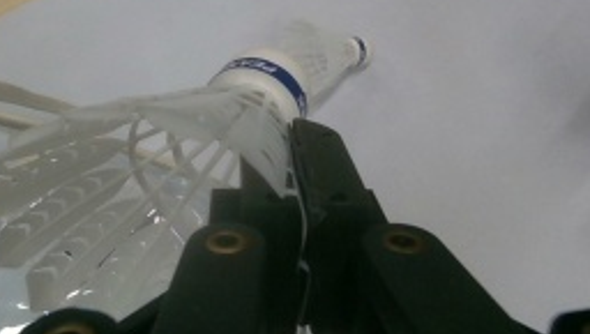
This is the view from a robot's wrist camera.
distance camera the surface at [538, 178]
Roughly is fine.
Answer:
Approximately 18 inches.
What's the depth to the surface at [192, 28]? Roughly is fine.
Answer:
Approximately 17 inches.
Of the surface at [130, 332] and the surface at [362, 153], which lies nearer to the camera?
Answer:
The surface at [130, 332].
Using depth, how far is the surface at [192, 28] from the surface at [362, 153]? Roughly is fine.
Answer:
Approximately 7 inches.
